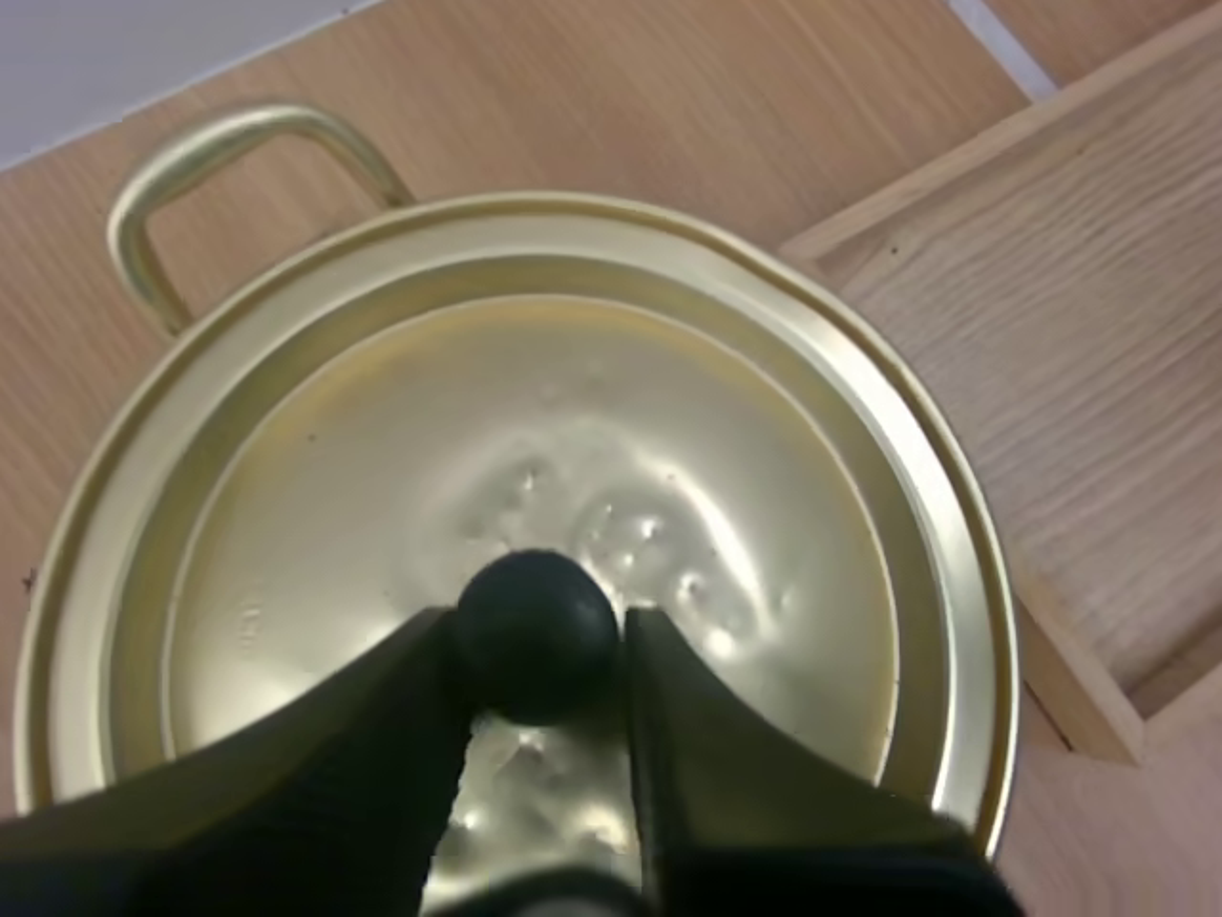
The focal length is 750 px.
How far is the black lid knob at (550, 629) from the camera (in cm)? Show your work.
Physical span ≈ 2.5 cm
Endpoints: (465, 668), (609, 604)
Span in pixels = √((609 − 465)² + (668 − 604)²) = 158 px
Distance = focal length × physical span ÷ span in pixels = 750 × 2.5 ÷ 158 = 11.9 cm
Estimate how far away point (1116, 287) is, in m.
0.227
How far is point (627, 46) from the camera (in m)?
0.244
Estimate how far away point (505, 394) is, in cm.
14.0
